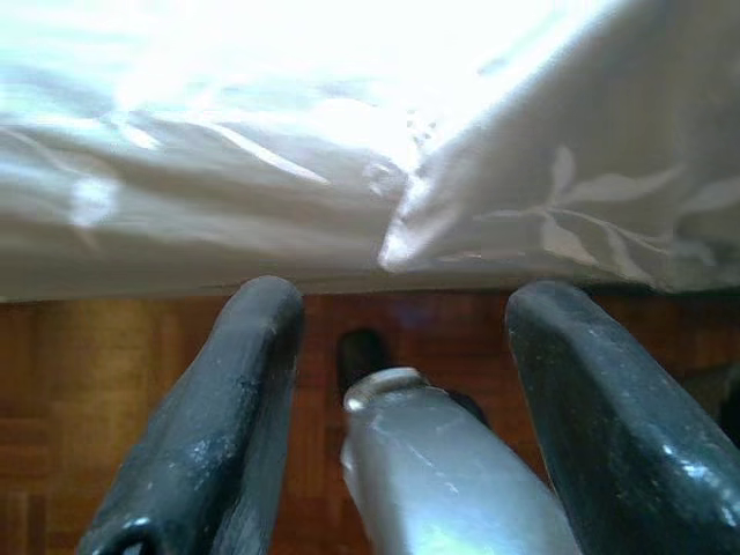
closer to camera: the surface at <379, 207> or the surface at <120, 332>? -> surface at <379, 207>
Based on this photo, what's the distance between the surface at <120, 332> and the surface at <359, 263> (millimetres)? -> 589
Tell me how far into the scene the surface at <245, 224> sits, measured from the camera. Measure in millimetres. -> 244
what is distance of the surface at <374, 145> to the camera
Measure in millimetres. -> 228
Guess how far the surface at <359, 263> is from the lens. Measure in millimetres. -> 258
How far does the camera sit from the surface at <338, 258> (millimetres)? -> 256
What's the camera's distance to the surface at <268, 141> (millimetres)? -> 225
